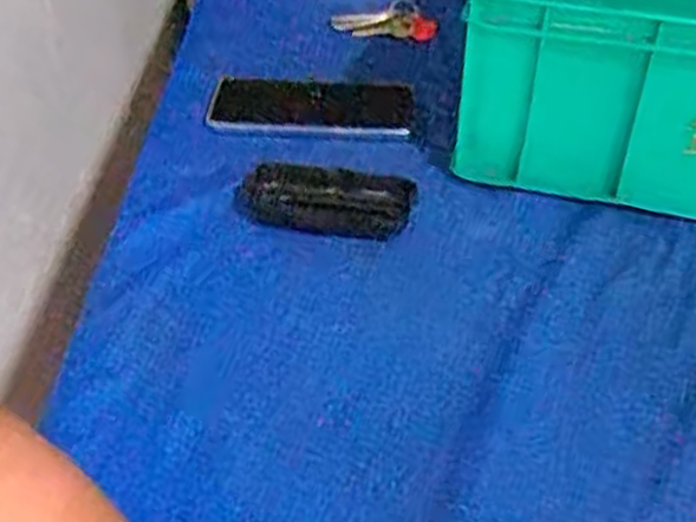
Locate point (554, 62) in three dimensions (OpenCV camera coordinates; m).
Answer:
(0.133, -0.128, 0.569)

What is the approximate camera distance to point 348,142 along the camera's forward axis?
66.3 cm

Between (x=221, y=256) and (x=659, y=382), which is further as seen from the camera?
(x=221, y=256)

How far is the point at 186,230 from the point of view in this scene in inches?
25.14

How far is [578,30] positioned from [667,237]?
153 millimetres

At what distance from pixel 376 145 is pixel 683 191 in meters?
0.218

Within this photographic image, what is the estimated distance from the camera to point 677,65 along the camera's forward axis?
1.769 feet

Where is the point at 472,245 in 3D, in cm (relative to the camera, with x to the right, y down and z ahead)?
(8.2, -1.1, 59.2)

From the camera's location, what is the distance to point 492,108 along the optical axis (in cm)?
63.1

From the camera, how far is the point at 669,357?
0.557 metres

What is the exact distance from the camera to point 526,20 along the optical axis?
21.63 inches

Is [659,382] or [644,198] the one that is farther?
[644,198]

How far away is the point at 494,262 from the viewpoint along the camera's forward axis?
585mm

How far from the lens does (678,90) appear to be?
55.3 centimetres

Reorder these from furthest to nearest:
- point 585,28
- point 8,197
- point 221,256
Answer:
point 8,197, point 221,256, point 585,28

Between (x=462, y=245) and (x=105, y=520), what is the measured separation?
1.040 ft

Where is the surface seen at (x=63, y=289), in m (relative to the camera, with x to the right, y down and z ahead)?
(-0.387, 0.039, 1.198)

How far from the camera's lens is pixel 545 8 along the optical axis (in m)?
0.536

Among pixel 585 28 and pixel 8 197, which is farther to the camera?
pixel 8 197

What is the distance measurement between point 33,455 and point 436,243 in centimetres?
30.7

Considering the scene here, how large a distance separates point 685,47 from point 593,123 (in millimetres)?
85

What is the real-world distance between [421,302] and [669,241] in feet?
0.563

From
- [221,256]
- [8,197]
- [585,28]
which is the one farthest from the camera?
[8,197]
